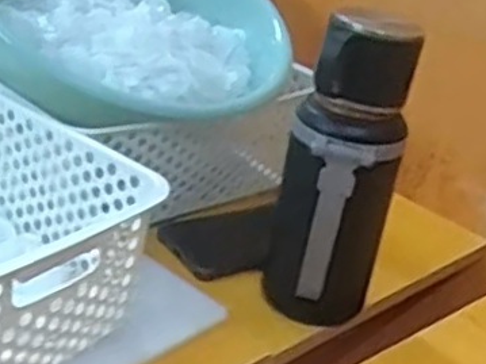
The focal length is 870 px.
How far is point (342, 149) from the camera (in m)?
0.593
